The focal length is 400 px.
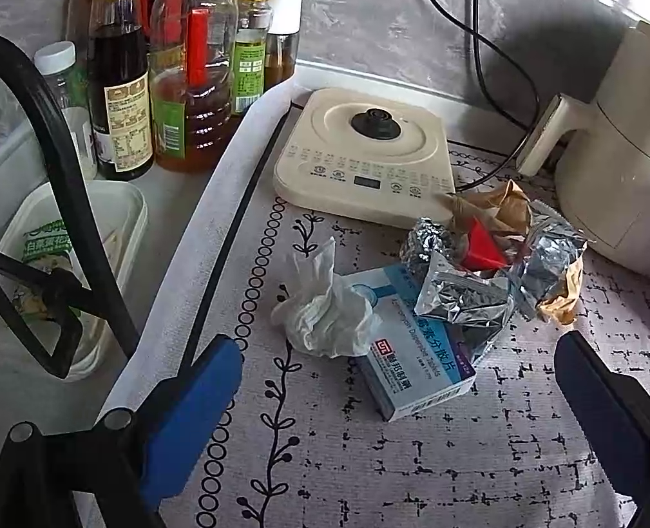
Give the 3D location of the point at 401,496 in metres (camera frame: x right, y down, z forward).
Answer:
(0.039, 0.138, 0.202)

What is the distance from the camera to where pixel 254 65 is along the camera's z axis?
1.208ft

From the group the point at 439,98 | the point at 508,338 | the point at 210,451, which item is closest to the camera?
the point at 210,451

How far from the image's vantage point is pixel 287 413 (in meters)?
0.232

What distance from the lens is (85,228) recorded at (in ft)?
0.455

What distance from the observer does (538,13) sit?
0.365 meters

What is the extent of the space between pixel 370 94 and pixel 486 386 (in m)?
0.385

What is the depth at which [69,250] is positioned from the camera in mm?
247

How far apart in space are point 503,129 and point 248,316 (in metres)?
0.418

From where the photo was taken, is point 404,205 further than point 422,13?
No

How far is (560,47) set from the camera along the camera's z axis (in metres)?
0.389

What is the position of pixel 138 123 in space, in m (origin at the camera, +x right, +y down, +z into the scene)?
(-0.175, -0.120, 0.317)

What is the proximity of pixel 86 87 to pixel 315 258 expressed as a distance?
25.7 centimetres

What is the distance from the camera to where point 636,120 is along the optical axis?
276 mm

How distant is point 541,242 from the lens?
263 mm

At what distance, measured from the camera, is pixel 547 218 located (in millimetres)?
270

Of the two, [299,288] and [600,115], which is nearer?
[299,288]

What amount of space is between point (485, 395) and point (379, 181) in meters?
0.209

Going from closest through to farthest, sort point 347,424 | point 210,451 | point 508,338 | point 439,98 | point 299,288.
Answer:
point 210,451 → point 347,424 → point 299,288 → point 508,338 → point 439,98

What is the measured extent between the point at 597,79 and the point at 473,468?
51.3cm

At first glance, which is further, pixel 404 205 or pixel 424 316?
pixel 404 205

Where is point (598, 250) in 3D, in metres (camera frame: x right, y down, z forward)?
(0.296, -0.010, 0.358)

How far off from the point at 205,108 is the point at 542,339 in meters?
0.355
